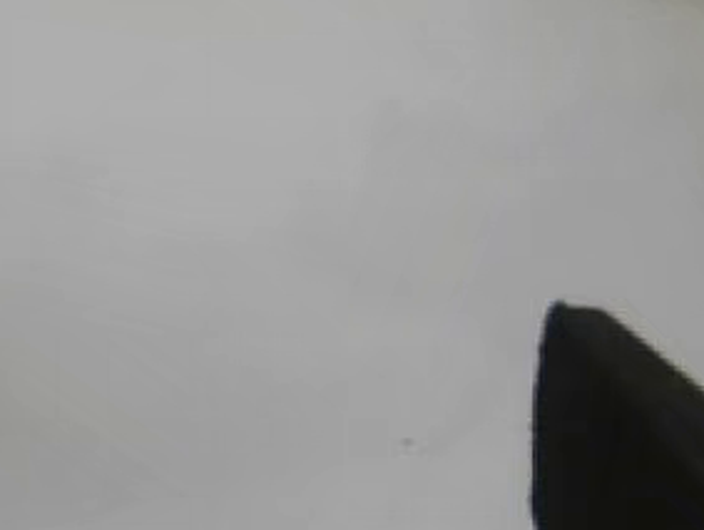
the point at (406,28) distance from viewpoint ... 43 cm
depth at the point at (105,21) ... 42 cm
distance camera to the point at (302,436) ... 36 cm
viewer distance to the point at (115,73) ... 41 cm
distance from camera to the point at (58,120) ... 40 cm
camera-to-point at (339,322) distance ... 38 cm
